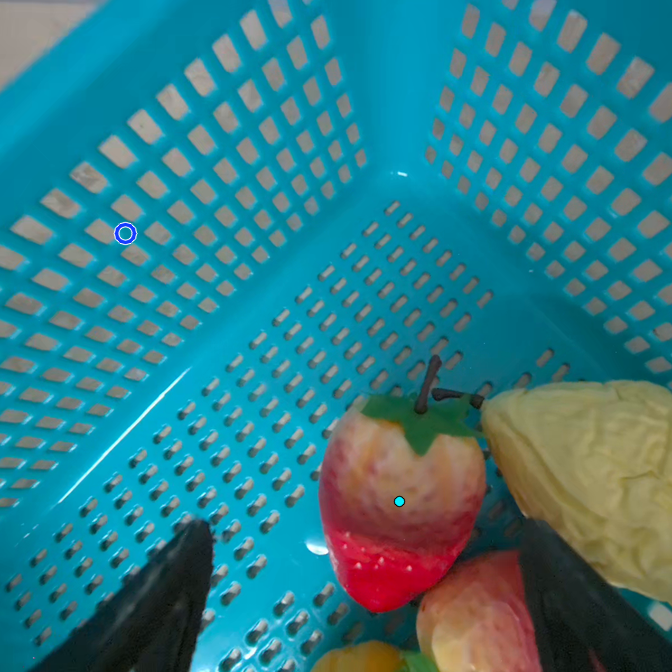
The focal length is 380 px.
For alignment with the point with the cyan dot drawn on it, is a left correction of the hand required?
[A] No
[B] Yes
A
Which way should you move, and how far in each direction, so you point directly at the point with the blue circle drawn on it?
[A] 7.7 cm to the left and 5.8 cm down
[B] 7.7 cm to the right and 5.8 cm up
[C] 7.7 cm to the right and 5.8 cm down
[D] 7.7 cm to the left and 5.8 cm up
D
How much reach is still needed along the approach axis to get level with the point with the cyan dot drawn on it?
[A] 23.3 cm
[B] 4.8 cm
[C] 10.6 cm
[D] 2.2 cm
D
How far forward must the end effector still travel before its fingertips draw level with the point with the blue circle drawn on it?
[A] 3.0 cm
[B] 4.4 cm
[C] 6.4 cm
C
